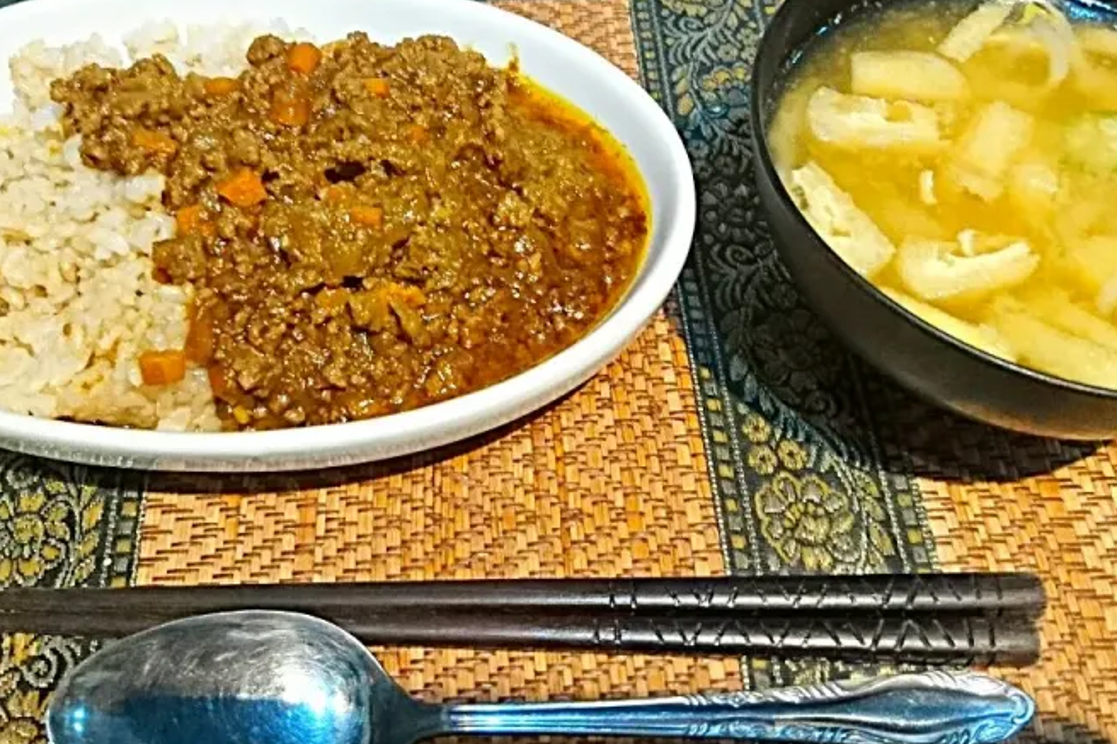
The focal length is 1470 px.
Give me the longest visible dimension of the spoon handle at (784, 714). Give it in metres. about 0.111 m
